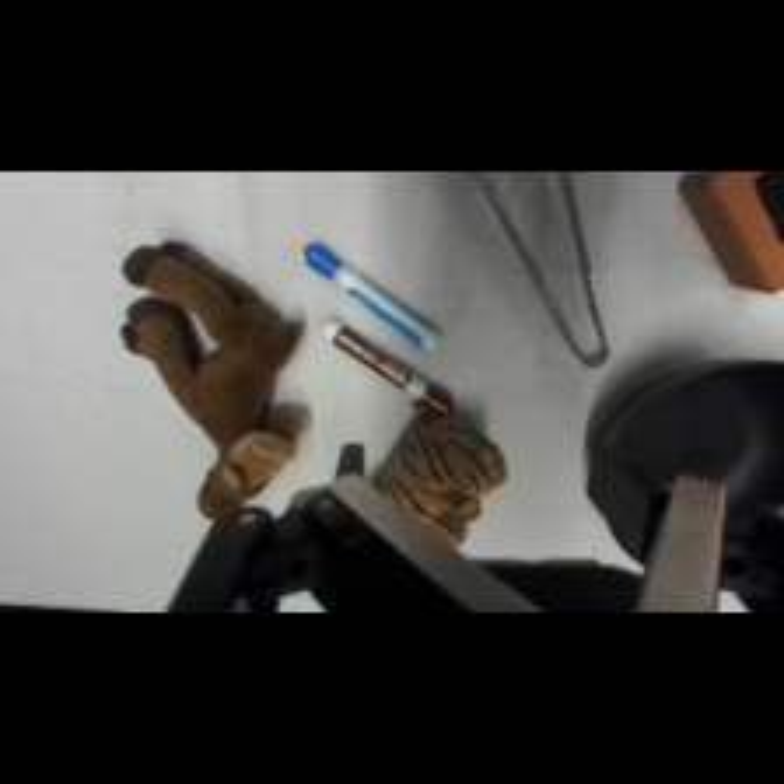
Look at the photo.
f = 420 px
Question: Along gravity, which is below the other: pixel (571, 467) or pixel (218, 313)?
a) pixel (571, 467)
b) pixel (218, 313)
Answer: a

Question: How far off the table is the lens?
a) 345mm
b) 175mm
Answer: a

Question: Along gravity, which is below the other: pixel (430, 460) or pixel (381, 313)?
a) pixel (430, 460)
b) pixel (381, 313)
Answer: b

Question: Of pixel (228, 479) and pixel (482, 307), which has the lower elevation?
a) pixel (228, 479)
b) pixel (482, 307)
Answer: b

